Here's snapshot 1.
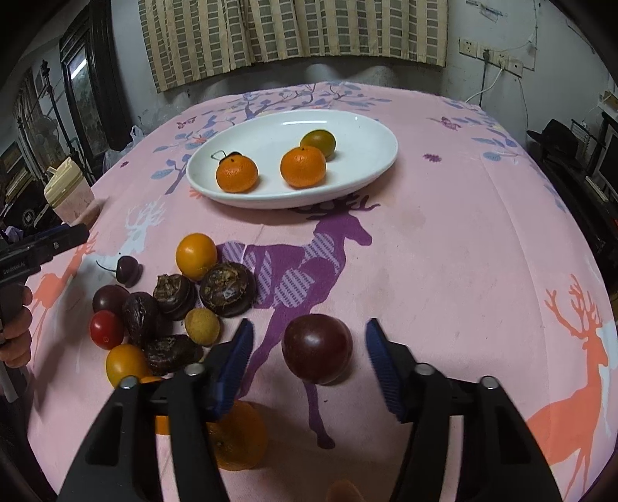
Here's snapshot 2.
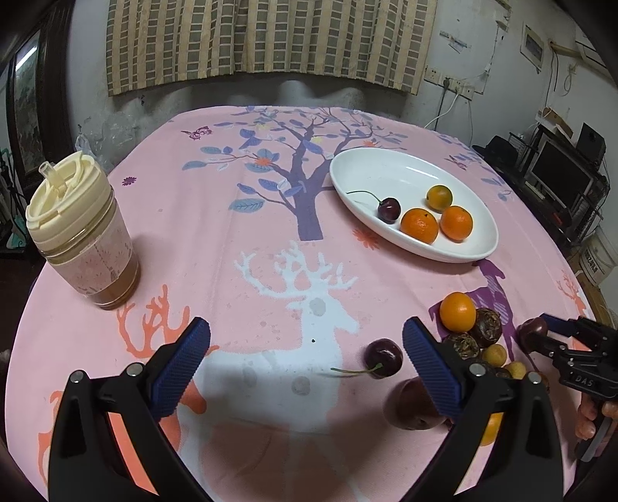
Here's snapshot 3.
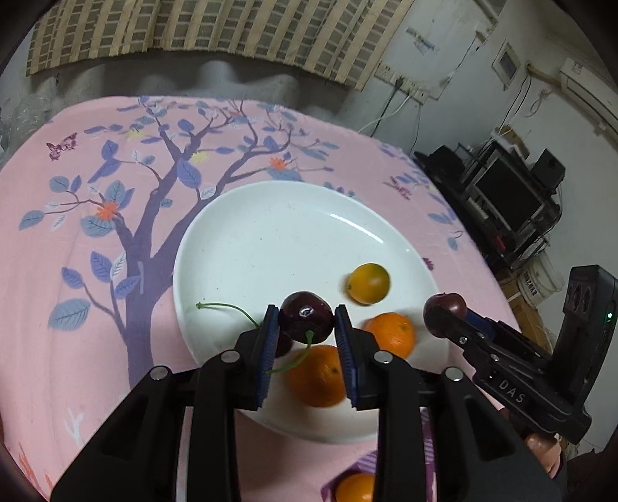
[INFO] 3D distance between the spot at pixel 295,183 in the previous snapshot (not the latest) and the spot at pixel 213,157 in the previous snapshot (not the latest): 15.1 cm
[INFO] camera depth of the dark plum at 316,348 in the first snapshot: 10.9 cm
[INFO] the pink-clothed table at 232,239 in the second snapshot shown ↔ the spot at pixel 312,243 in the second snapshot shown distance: 8.1 cm
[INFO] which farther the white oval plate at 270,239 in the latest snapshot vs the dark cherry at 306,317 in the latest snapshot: The white oval plate
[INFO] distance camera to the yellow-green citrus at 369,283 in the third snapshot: 20.2 cm
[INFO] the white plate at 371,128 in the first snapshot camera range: 28.4 cm
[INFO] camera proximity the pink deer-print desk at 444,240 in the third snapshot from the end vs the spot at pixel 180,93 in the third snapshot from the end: The pink deer-print desk at 444,240 in the third snapshot from the end
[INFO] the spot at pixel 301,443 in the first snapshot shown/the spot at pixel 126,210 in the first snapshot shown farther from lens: The spot at pixel 126,210 in the first snapshot shown
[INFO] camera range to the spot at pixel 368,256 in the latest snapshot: 26.7 cm
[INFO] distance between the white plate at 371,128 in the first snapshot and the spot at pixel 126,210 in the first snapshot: 37.2 cm
